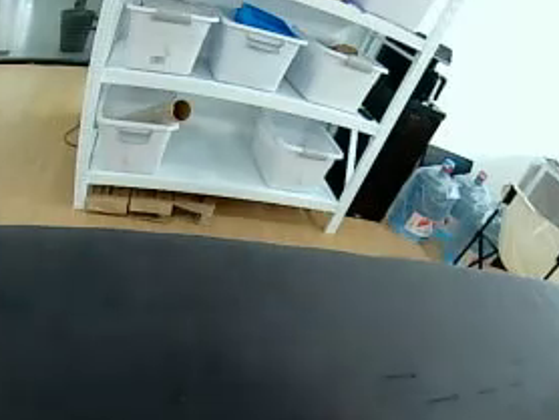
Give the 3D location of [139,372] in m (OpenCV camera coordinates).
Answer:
(-0.107, 0.116, 0.288)

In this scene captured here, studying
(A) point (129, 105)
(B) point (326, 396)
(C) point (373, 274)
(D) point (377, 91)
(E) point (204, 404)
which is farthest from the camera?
(D) point (377, 91)

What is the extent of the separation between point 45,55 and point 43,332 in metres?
3.040

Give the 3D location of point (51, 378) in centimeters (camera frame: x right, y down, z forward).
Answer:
(-16.7, 11.0, 25.5)

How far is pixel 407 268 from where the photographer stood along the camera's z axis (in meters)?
0.545

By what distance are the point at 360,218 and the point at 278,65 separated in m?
0.995

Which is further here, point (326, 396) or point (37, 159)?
point (37, 159)

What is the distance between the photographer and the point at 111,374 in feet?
0.911

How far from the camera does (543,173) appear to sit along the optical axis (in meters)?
2.596

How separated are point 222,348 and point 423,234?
198.6 cm

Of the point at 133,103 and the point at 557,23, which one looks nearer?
the point at 133,103

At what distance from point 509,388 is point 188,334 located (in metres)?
0.379

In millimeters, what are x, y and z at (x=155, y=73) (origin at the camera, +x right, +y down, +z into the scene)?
(-397, -462, 1299)

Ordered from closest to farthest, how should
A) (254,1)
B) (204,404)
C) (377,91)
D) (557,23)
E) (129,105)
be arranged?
(204,404)
(129,105)
(254,1)
(377,91)
(557,23)

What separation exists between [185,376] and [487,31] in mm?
2530

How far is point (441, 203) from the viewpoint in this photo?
203.8cm

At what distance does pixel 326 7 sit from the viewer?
1314 mm

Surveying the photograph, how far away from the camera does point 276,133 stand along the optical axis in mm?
1703

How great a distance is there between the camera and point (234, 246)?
0.453 meters

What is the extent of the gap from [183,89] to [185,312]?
3.744 feet

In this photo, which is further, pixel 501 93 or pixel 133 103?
pixel 501 93

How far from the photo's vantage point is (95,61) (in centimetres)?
122.0

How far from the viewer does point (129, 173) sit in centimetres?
149.6
